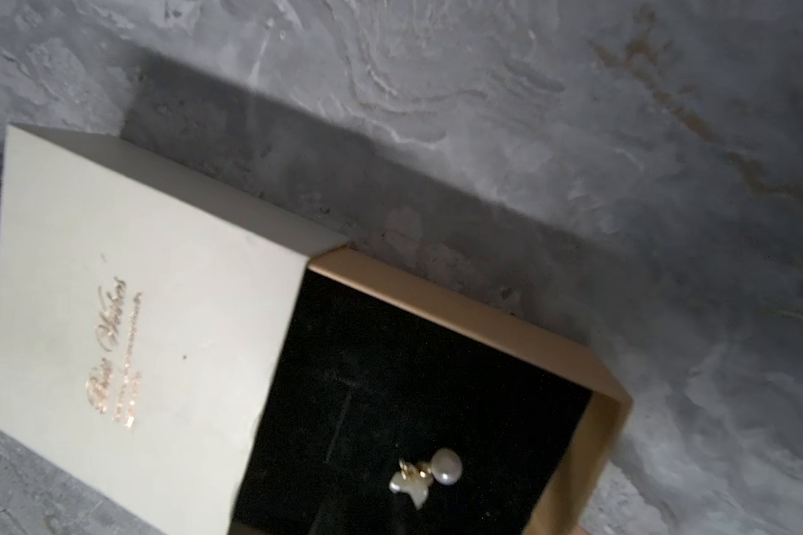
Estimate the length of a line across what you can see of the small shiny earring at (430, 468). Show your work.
Actual size ≈ 1.8 cm
Endpoints: (399, 492), (454, 452)
Size in the image = sqrt((454 - 399)^2 + (492 - 452)^2) = 68 px
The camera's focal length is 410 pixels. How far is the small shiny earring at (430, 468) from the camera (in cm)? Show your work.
Distance = focal length * actual size / size in the image = 410 * 1.8 / 68 = 10.9 cm
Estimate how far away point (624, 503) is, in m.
0.121
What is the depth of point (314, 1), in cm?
11.7
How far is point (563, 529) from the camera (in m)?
0.098
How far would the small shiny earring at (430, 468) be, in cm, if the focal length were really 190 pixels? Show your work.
Distance = focal length * actual size / size in the image = 190 * 1.8 / 68 = 5.0 cm
